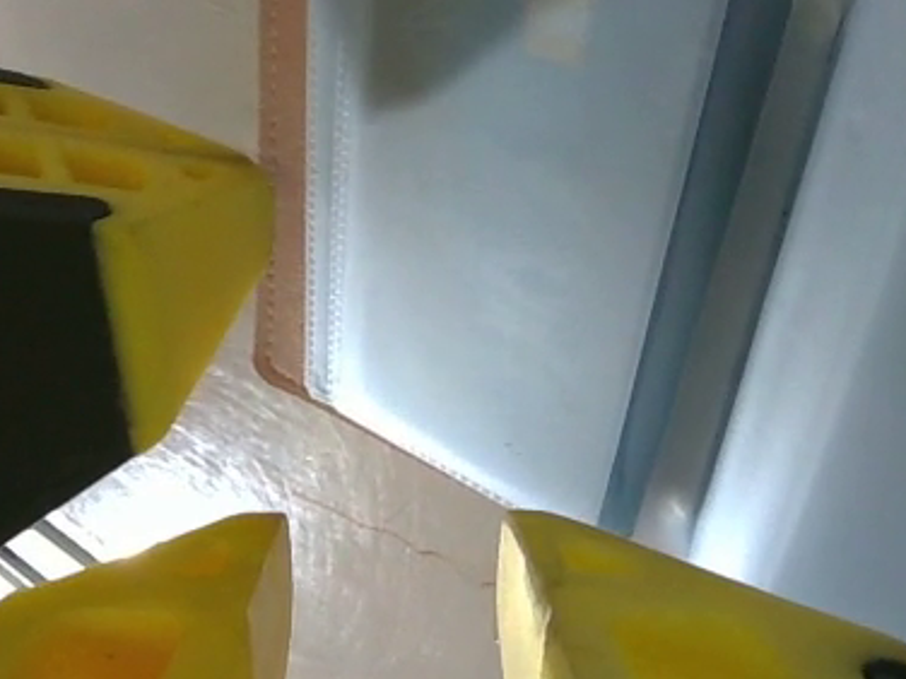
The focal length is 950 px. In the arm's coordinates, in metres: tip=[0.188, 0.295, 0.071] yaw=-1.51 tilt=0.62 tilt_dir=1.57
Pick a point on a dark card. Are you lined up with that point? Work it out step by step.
Dark card: pixel (726, 174)
Going straight down, the gripper lands at: (598, 350)
Gap right in the image ≈ 0.013 m
Gap up in the image ≈ 0.028 m
Image right, in the arm's axes = (cos(yaw), sin(yaw)) = (cos(-1.51), sin(-1.51)) = (0.061, -0.998)
Image up, in the arm's axes = (-sin(yaw), cos(yaw)) = (0.998, 0.061)
Move = gap right × image right + gap up × image up = 0.013 × (0.061, -0.998) + 0.028 × (0.998, 0.061) = (0.029, -0.011) m
Target = tip + move = (0.188, 0.295) + (0.029, -0.011) = (0.217, 0.284) m
Distance to move = √(0.029² + (-0.011)²) = 0.031 m
Lined up (within 0.02 m)? 0.031 ≥ 0.02, so no
